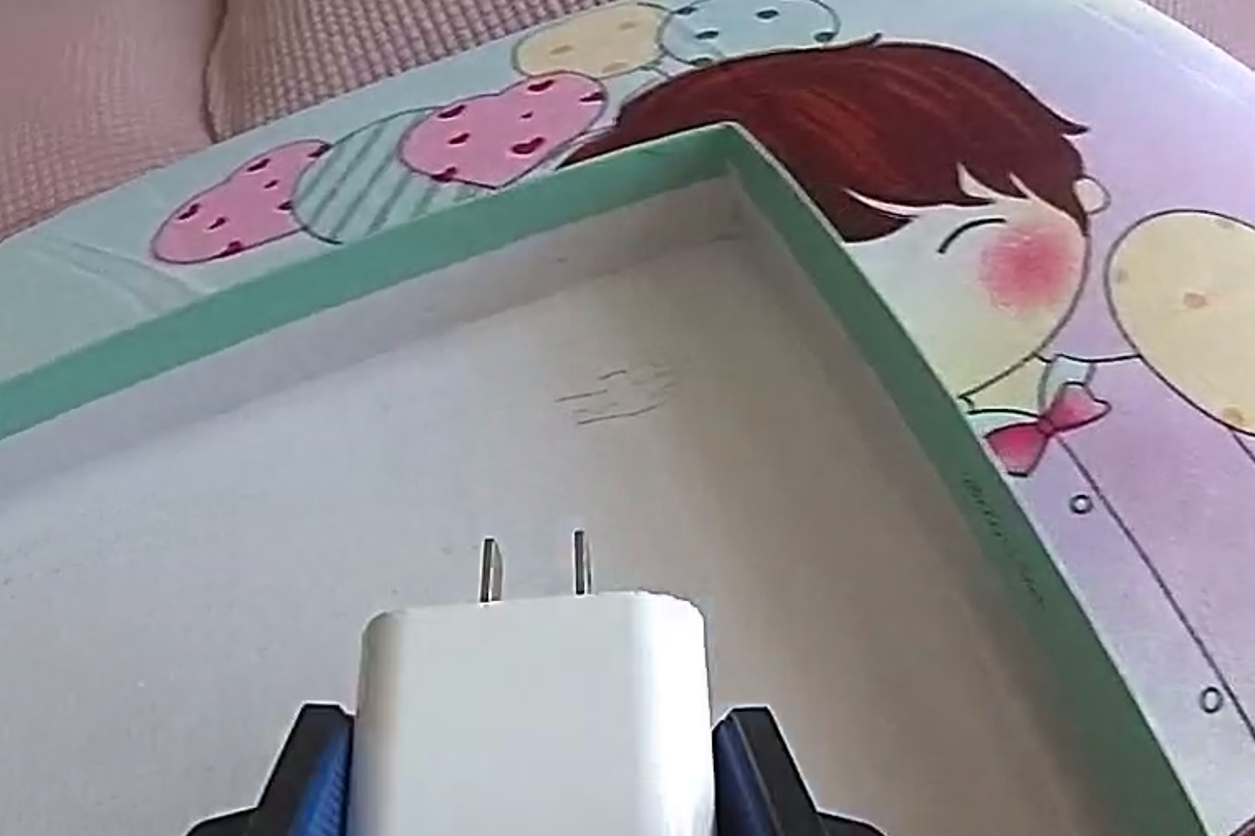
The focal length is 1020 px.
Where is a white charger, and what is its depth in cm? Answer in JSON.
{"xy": [527, 757], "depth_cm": 10.5}
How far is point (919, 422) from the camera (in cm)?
16.7
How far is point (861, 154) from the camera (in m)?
0.241
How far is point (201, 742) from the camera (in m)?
0.182
